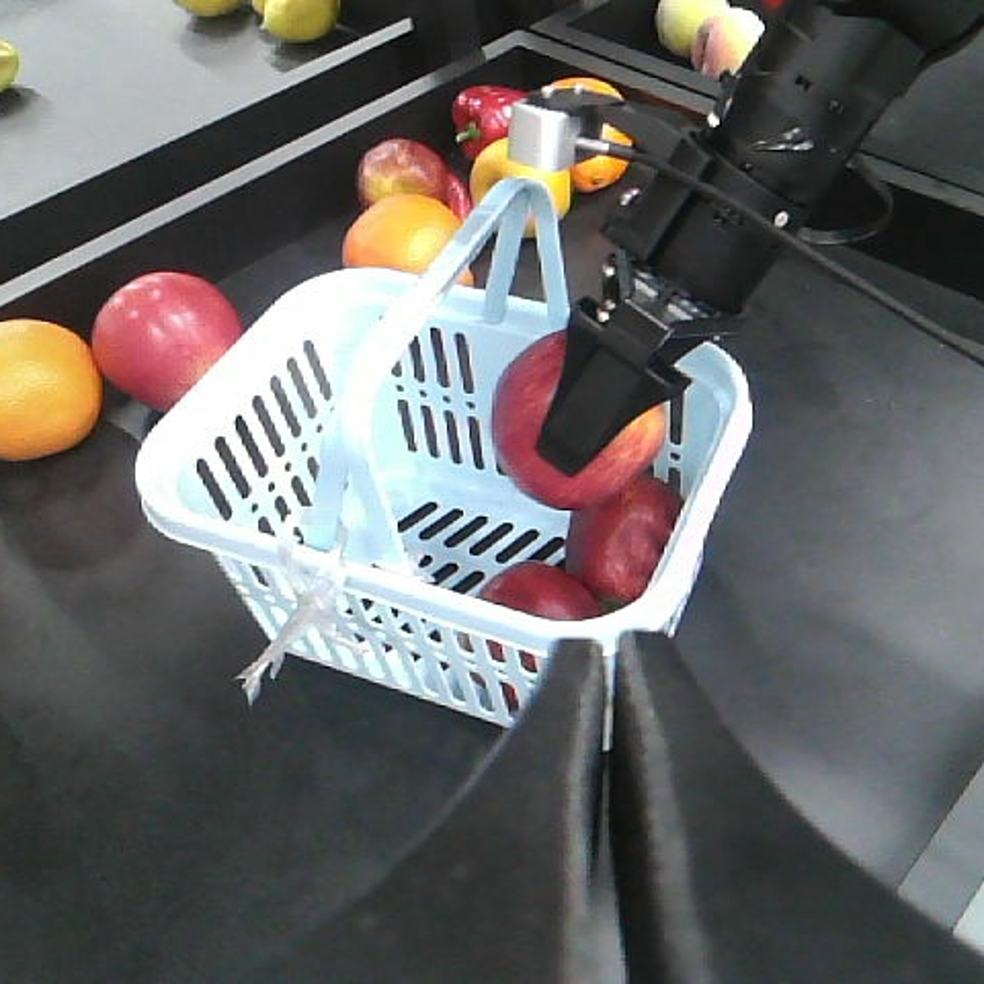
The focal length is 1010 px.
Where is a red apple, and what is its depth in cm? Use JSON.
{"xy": [169, 322], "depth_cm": 66.9}
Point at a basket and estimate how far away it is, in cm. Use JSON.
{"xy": [324, 462], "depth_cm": 39.8}
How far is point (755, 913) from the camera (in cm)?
6.5
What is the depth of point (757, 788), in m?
0.08
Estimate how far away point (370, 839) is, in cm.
50.6
